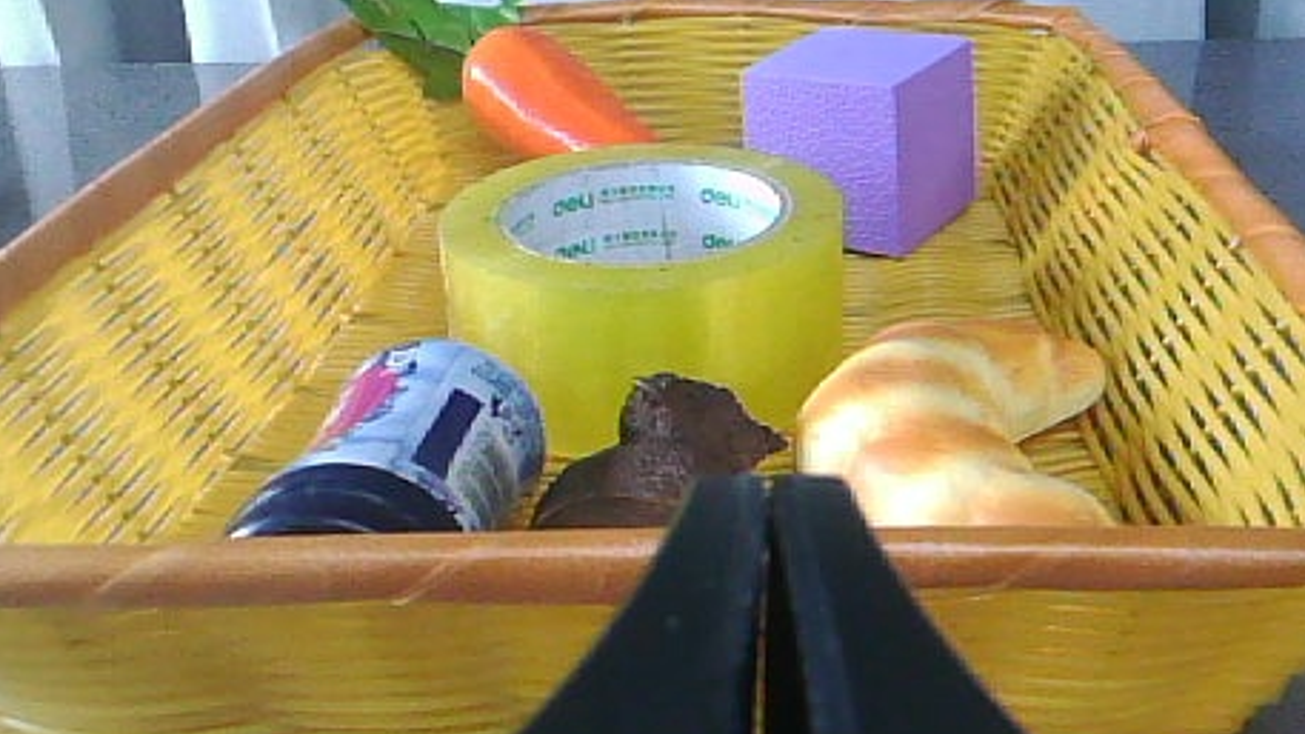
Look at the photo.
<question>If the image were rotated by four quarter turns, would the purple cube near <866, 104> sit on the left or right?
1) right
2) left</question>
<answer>1)</answer>
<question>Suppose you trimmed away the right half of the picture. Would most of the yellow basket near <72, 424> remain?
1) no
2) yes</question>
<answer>2)</answer>
